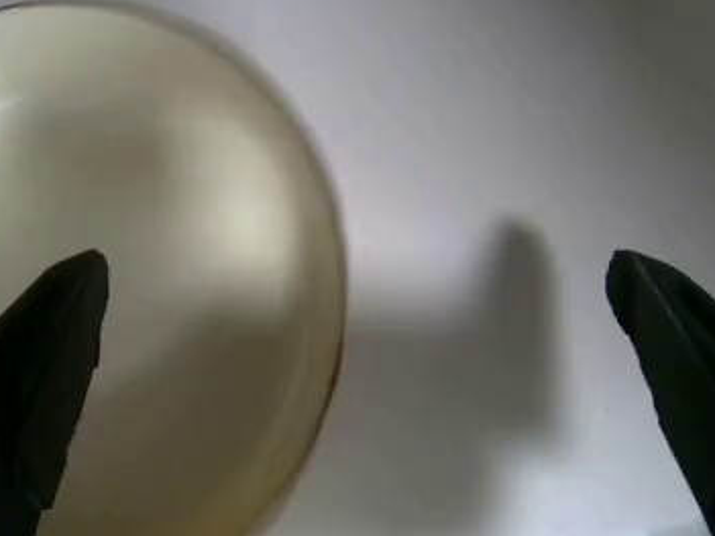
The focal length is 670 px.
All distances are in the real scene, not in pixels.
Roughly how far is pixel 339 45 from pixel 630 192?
0.283 ft

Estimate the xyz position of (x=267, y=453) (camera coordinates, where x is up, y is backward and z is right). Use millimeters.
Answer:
(-47, -166, -23)

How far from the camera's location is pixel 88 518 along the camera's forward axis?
163mm

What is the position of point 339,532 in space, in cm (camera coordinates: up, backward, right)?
(-6.3, -15.7, -0.4)

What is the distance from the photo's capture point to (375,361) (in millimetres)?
166

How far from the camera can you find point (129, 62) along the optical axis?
6.95 inches

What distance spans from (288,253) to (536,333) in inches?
2.53

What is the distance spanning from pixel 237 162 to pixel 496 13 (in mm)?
81

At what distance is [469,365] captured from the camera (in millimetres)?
164

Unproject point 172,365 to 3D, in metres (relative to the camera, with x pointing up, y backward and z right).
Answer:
(-0.026, -0.172, -0.048)

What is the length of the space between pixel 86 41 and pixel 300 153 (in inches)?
2.59

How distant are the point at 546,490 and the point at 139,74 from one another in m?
0.14

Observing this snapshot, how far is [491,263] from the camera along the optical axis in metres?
0.17

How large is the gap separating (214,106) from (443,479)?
11.0cm

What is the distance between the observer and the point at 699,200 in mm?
167

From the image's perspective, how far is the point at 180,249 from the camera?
0.18 m

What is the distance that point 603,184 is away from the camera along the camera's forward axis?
171 mm

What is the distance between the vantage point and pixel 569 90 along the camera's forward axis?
0.584ft
